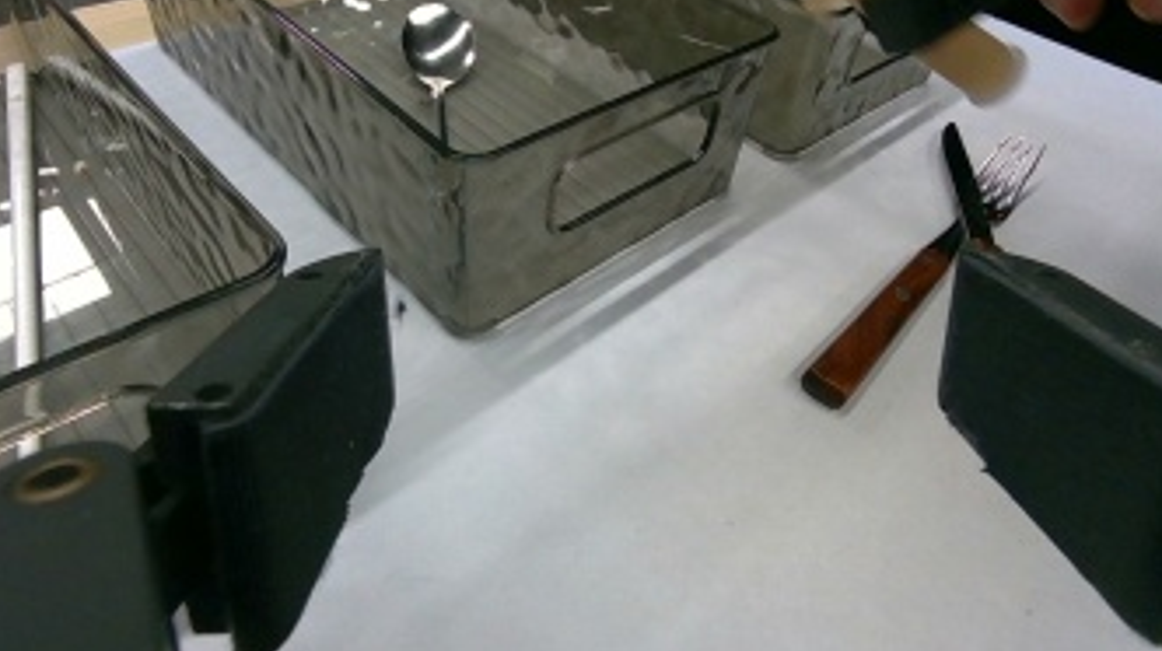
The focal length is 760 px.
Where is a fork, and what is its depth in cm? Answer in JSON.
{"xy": [834, 379], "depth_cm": 25.1}
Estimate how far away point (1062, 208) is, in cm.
36.2
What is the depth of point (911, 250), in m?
0.324
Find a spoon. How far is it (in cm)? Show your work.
Location: (435, 29)
Opposite edges: (439, 5), (439, 96)
Size in pixels = 96 − 5 = 91 px
Real size ≈ 4.4 cm
Depth = focal length × real size / size in pixels = 760 × 4.4 / 91 = 36.7 cm
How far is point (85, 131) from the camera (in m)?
0.300
